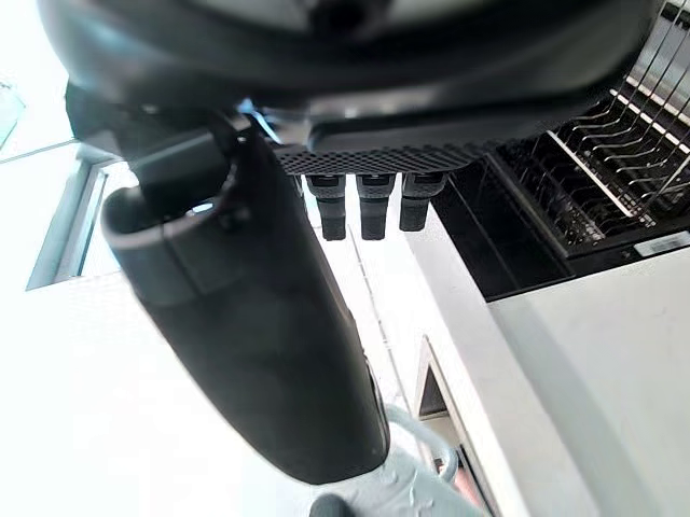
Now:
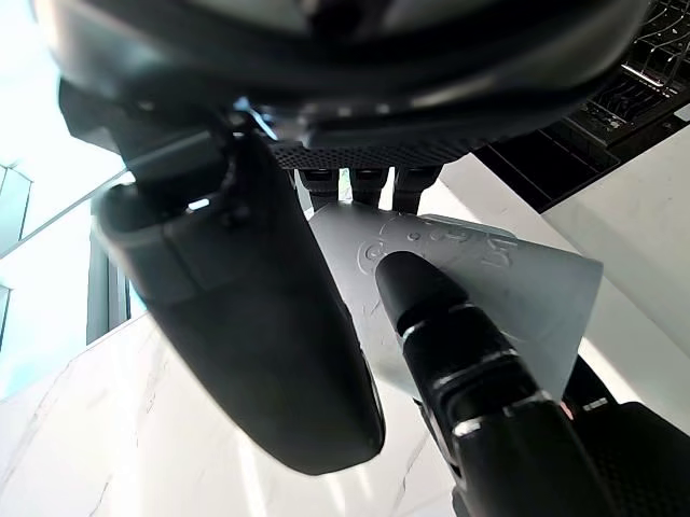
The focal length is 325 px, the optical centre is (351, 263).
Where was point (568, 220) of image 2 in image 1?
[515, 315]
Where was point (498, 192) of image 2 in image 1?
[458, 271]
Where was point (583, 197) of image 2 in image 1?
[533, 298]
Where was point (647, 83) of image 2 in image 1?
[620, 209]
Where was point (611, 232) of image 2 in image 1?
[549, 338]
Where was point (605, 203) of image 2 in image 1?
[551, 309]
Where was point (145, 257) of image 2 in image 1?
on the gripper
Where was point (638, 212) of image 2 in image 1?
[578, 327]
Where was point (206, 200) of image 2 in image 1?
on the gripper
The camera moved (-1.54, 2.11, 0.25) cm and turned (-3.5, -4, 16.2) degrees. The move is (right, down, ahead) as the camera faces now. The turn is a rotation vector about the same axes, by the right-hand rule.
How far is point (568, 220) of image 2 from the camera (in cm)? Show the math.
Match in image 1: (515, 315)
Lens distortion: small
Without the rotation = (515, 315) rotated by (3.5, 4, -16.2) degrees = (549, 244)
Shift in y = 244 - 220 = 24 px
Pixels from centre = 244 - 263 = -19 px
Depth = (focal length * move down - pixels from centre * move ahead) / shift = (325 * 2.11 - (-19) * 0.25) / 24 = (685.75 - (-4.75)) / 24 = 690.5 / 24 = 28.8 cm
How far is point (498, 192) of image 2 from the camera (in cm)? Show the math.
Match in image 1: (458, 271)
Lens distortion: small
Without the rotation = (458, 271) rotated by (3.5, 4, -16.2) degrees = (479, 217)
Shift in y = 217 - 192 = 25 px
Pixels from centre = 217 - 263 = -46 px
Depth = (focal length * move down - pixels from centre * move ahead) / shift = (325 * 2.11 - (-46) * 0.25) / 25 = (685.75 - (-11.5)) / 25 = 697.25 / 25 = 27.9 cm
